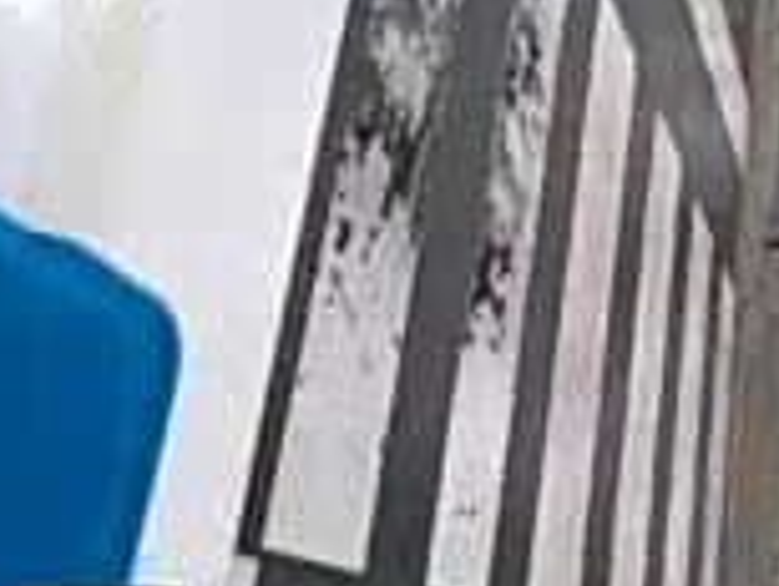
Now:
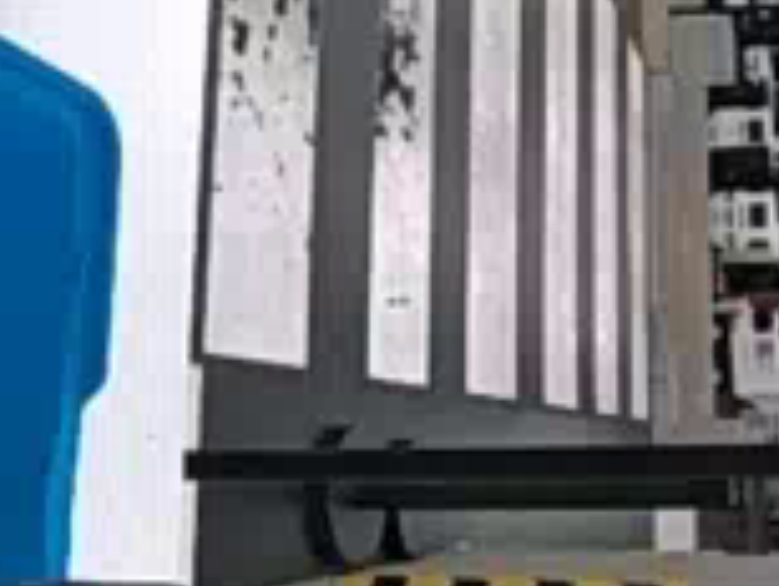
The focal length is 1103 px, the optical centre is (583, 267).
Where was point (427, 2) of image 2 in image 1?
[529, 217]
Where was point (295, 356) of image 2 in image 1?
[354, 560]
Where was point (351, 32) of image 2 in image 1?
[451, 240]
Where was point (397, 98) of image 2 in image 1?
[488, 307]
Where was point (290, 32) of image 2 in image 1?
[392, 236]
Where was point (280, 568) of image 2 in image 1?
out of view
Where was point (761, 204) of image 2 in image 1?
out of view
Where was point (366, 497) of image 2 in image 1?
out of view
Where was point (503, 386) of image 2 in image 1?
out of view
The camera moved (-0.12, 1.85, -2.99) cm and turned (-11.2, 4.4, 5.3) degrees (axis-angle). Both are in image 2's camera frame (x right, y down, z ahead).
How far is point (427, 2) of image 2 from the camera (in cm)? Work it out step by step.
In image 1: (529, 217)
Lens distortion: small
With the camera's turn undone = (529, 217) rotated by (11.2, -4.4, -5.3) degrees = (426, 5)
Disparity in y = 5 - 2 = 3 px, too small to triangulate
Depth by eye ≈ 313.8 cm
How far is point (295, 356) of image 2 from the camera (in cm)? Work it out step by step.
In image 1: (354, 560)
Lens distortion: small
With the camera's turn undone = (354, 560) rotated by (11.2, -4.4, -5.3) degrees = (291, 364)
Disparity in y = 364 - 356 = 8 px, too small to triangulate
Depth by eye ≈ 232.7 cm
